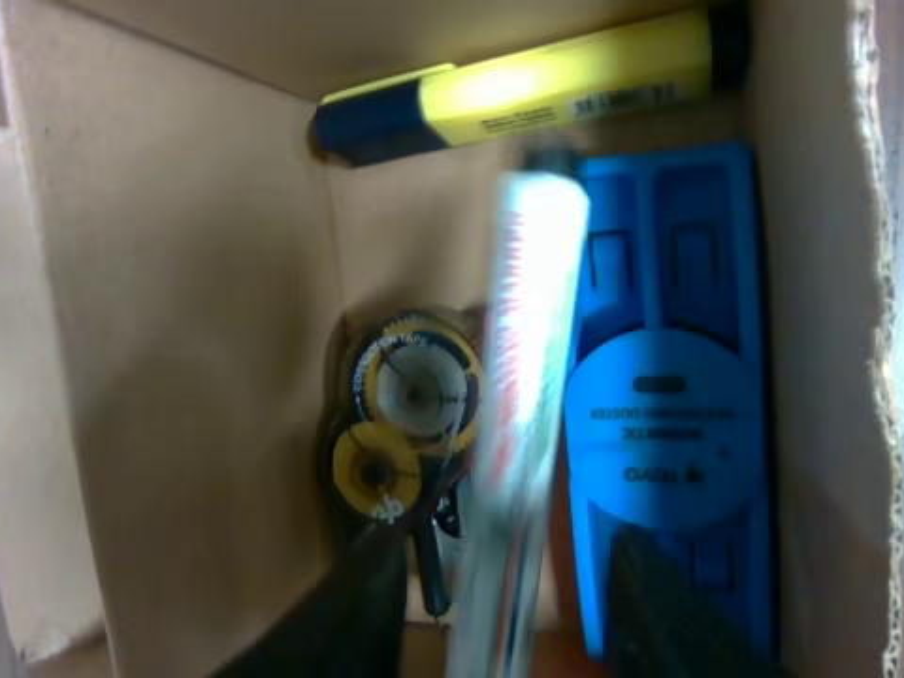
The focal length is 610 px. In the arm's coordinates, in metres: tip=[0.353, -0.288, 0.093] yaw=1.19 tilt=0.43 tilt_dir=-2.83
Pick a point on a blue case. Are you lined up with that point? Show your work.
Blue case: pixel (667, 407)
Spot straight below the gripper: (495, 556)
Error right in the image ≈ 0.024 m
Error up in the image ≈ 0.010 m
Image right, in the arm's axes = (cos(yaw), sin(yaw)) = (cos(1.19), sin(1.19)) = (0.372, 0.928)
Image up, in the arm's axes = (-sin(yaw), cos(yaw)) = (-0.928, 0.372)
Move = error right × image right + error up × image up = 0.024 × (0.372, 0.928) + 0.010 × (-0.928, 0.372) = (0.000, 0.026) m
Target = tip + move = (0.353, -0.288) + (0.000, 0.026) = (0.353, -0.262) m
Distance to move = √(0.000² + 0.026²) = 0.026 m
Lined up (within 0.02 m)? 0.026 ≥ 0.02, so no
